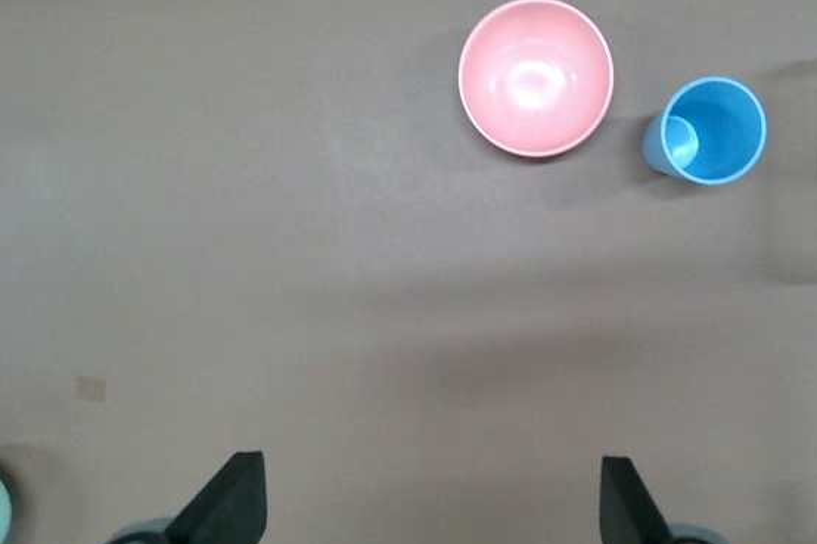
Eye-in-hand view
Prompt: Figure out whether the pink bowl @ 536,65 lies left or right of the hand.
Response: right

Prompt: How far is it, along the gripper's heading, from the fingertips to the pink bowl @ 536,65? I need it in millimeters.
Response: 391

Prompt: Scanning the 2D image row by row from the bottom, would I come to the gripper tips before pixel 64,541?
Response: no

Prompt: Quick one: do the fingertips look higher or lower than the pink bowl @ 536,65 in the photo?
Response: lower

